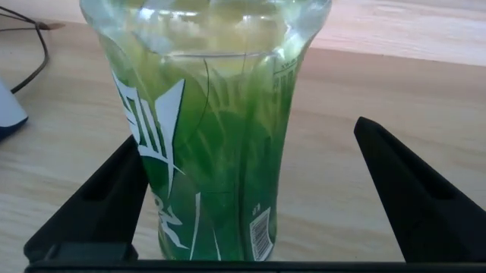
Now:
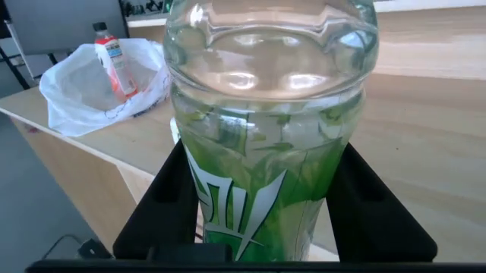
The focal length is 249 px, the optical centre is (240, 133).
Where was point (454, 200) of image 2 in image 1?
[353, 240]
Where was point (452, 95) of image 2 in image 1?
[333, 68]
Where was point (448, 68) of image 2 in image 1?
[327, 37]
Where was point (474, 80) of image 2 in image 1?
[352, 52]
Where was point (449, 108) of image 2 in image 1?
[332, 85]
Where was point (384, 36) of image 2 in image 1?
out of view
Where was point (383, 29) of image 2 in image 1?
out of view
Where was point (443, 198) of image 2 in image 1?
[339, 238]
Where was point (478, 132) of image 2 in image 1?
[365, 117]
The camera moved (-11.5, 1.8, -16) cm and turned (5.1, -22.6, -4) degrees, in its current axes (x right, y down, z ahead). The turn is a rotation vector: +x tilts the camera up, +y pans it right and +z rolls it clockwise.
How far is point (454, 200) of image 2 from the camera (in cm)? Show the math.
In image 1: (353, 240)
Lens distortion: too large to triangulate
Depth by eye: about 28.2 cm
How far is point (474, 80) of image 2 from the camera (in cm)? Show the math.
In image 1: (352, 52)
Lens distortion: too large to triangulate
Depth by eye: about 47.9 cm
